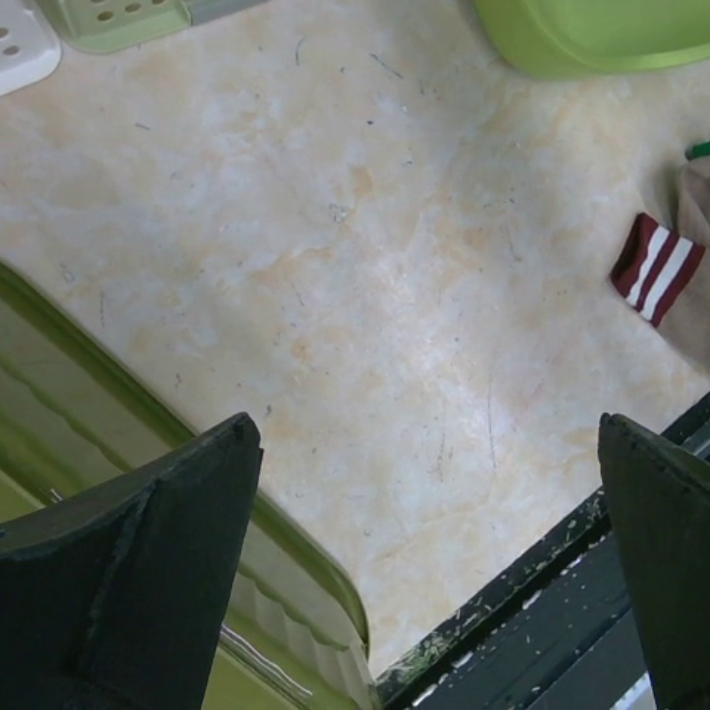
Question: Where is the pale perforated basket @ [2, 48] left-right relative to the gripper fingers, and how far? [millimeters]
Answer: 209 to the left

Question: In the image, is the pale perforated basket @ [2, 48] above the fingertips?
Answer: yes

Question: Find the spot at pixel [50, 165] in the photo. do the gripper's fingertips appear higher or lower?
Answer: lower

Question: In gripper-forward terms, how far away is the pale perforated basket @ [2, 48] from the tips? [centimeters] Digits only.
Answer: 21.0

